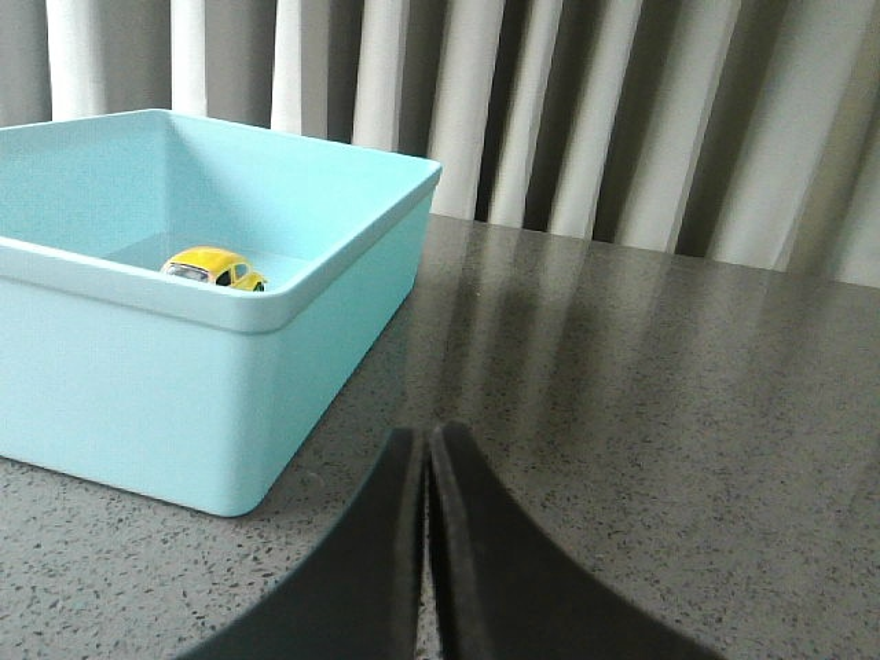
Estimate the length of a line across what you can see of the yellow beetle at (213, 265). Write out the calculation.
Physical size ≈ 6.1 cm
Opposite edges: (173, 257), (263, 276)
Size in the image = √((263 − 173)² + (276 − 257)²) = 92 px
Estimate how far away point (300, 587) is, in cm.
6.9
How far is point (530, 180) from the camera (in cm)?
77.8
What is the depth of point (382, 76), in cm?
73.8
